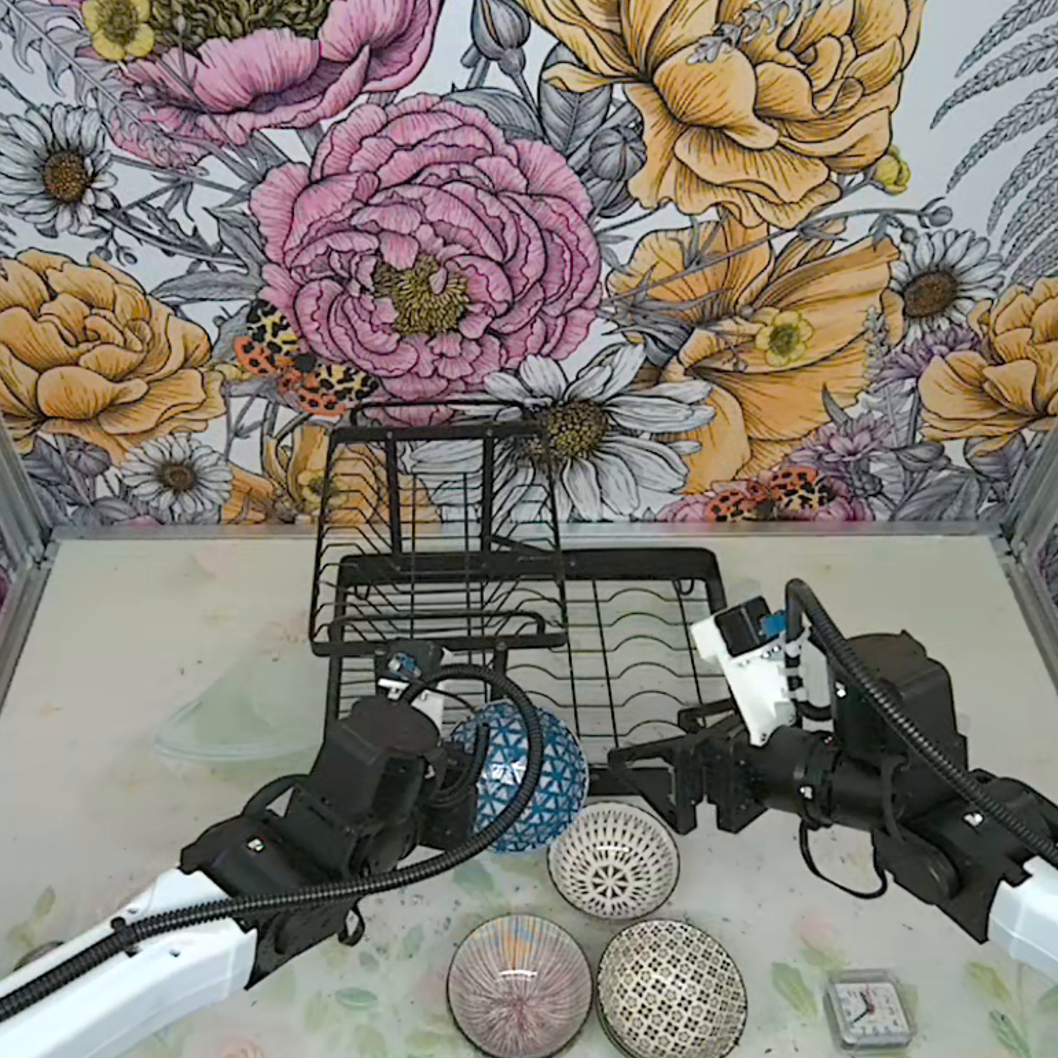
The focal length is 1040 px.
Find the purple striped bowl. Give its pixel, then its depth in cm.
(520, 988), 86.7 cm
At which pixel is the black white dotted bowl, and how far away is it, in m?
(672, 998), 0.858 m
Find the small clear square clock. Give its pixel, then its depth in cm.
(869, 1011), 85.8 cm
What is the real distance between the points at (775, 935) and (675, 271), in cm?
63.3
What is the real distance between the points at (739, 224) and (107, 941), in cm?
83.2
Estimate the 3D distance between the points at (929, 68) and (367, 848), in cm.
79.4
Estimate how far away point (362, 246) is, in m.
1.002
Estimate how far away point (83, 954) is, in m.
0.502
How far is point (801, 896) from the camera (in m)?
0.950
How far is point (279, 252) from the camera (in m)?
1.006
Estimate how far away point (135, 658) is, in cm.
111.7
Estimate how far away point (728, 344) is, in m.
1.091
